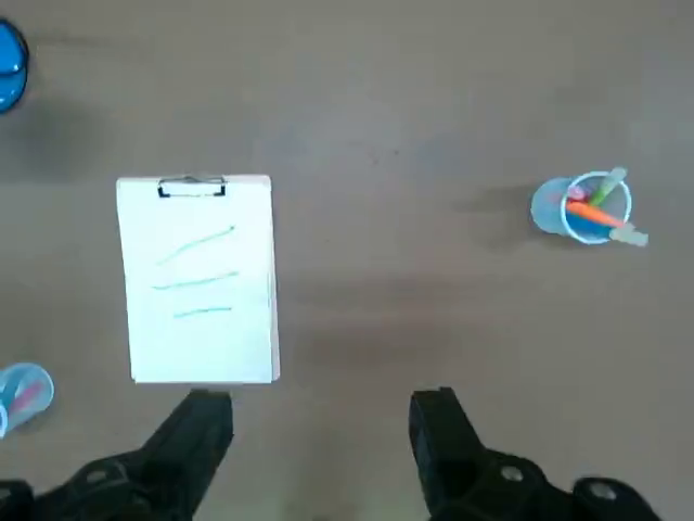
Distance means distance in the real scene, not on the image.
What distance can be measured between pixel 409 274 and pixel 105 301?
45.7cm

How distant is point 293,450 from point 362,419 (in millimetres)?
123

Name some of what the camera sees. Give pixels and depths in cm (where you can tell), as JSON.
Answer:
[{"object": "white paper", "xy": [201, 326], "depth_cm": 63.0}, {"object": "clear cup", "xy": [542, 205]}, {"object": "small clip", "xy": [192, 187], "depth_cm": 59.6}, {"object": "green marker", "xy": [608, 187], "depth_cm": 51.7}]

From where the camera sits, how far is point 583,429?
673 mm

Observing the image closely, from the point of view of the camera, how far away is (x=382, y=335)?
0.64 meters

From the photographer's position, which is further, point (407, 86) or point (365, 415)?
point (365, 415)

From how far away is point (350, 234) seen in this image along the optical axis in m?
0.62

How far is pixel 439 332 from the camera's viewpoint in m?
0.64

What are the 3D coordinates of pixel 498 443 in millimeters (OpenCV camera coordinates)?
(239, 289, 675)

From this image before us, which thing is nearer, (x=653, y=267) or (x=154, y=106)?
(x=154, y=106)

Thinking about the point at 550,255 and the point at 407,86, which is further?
the point at 550,255

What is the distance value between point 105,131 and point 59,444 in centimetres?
49.2

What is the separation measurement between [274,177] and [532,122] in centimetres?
37.8

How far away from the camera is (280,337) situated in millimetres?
639

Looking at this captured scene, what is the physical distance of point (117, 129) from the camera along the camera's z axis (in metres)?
0.59

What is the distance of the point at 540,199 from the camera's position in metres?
0.59

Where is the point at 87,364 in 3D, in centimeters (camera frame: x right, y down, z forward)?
(-40.5, 15.3, 64.0)

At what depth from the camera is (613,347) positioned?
2.140 ft
